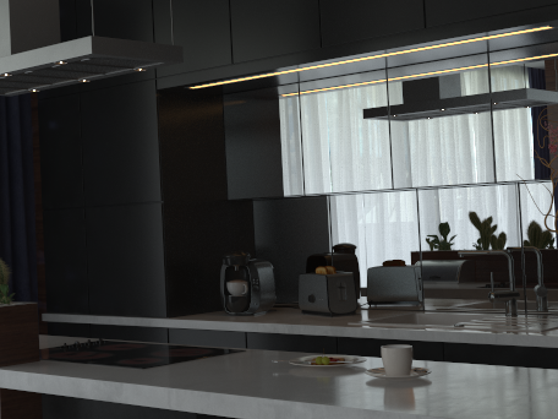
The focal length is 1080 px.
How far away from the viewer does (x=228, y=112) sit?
18.2 feet

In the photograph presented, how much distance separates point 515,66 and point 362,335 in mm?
1262

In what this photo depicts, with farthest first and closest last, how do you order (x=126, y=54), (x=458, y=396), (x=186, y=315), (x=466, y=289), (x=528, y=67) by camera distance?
1. (x=186, y=315)
2. (x=466, y=289)
3. (x=528, y=67)
4. (x=126, y=54)
5. (x=458, y=396)

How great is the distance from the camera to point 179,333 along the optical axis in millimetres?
5155

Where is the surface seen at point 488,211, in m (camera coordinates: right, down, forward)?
(0.91, 0.01, 4.88)

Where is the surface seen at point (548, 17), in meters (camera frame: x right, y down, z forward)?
(0.94, -0.68, 3.96)

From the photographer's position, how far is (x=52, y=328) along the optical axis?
5.76m

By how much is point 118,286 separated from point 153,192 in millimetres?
539

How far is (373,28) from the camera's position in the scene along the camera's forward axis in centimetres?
442

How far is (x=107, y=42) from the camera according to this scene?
3629mm

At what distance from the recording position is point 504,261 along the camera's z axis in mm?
4841

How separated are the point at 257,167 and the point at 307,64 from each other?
2.98ft

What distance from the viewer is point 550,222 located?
15.5 feet

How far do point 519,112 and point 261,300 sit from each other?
58.3 inches

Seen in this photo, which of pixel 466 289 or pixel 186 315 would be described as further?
pixel 186 315

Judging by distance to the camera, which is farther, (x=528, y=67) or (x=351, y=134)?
(x=351, y=134)

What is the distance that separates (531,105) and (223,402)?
2214 mm

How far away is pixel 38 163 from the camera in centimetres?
582

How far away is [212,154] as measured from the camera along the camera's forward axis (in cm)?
550

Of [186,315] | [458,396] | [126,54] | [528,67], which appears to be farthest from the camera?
[186,315]

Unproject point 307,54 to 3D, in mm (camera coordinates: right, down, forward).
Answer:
(119, -658, 4632)

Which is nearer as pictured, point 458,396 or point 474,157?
point 458,396

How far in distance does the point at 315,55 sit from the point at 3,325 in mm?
1815
